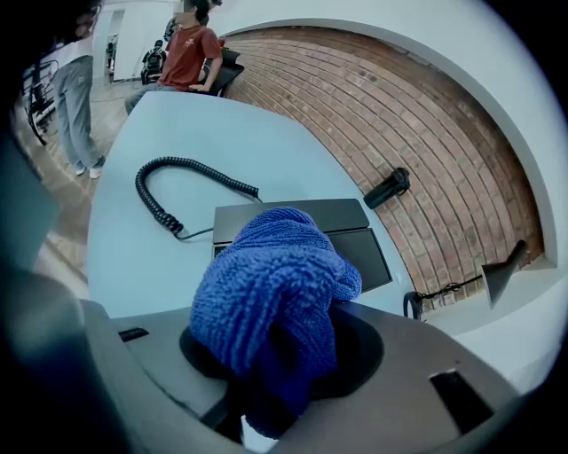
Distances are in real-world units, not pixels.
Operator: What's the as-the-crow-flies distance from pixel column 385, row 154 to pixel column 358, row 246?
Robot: 58.0 cm
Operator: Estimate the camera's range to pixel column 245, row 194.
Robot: 20.7 cm
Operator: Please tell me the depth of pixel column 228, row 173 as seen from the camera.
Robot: 21.3 cm
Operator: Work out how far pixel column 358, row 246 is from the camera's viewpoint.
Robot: 14.3 cm
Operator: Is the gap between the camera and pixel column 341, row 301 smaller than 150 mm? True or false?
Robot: true
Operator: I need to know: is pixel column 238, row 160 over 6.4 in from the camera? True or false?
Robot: true
